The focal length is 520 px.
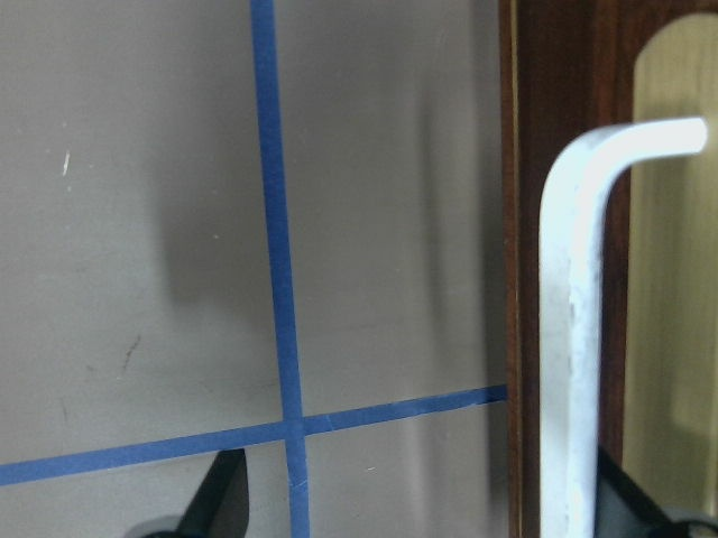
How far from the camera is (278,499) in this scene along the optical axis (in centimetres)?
27.0

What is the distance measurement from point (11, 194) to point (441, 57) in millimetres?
198

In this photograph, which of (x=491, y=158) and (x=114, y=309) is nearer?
(x=114, y=309)

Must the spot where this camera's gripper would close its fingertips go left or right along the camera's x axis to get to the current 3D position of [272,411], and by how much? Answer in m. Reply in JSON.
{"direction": "left", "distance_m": 0.057}

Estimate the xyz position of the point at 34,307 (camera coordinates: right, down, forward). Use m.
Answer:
(-0.140, 0.016, 0.221)

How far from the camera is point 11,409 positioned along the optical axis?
0.742ft

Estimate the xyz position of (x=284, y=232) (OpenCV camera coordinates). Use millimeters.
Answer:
(-36, -18, 245)

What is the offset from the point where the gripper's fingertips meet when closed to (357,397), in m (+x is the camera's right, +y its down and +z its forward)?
(-0.015, 0.008, 0.111)

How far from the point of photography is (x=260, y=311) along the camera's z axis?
24.8cm

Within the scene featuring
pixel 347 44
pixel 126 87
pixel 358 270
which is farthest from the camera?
pixel 358 270

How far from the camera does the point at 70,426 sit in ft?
0.77

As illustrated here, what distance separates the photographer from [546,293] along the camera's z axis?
0.13 metres

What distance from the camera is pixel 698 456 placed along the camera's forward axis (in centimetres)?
14.0

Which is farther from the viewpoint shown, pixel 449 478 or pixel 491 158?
pixel 449 478

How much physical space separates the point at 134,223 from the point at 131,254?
0.01 meters

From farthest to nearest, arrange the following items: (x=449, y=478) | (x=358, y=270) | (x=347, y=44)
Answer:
(x=449, y=478) → (x=358, y=270) → (x=347, y=44)

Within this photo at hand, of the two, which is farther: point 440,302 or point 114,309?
point 440,302

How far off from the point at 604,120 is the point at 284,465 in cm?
21.5

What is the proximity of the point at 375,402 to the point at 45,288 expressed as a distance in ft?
0.54

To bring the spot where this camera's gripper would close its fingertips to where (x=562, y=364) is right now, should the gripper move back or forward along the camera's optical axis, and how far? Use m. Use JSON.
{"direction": "back", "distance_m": 0.030}

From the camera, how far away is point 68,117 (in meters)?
0.21

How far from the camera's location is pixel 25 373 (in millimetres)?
225

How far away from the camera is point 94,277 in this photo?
0.739ft

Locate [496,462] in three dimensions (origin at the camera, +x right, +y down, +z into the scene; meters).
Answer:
(0.078, 0.112, 0.304)

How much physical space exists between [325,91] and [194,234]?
88mm

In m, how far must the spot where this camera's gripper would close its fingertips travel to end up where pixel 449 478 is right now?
0.15

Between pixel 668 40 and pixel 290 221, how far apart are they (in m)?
0.16
